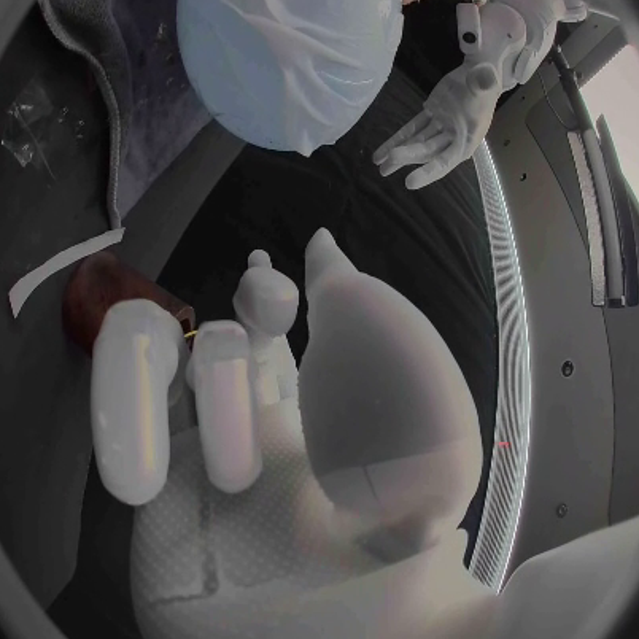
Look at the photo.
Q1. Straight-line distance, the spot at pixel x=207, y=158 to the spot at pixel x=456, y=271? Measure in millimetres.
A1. approx. 1360 millimetres

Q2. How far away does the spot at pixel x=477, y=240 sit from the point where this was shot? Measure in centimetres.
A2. approx. 136 centimetres

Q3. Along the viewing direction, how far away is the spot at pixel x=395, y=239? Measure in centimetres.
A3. approx. 98 centimetres

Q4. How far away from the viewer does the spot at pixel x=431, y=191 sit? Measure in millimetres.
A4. approx. 1214 millimetres

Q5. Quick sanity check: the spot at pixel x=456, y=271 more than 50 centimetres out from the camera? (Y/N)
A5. Y

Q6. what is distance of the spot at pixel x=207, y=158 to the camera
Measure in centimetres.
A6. approx. 26 centimetres

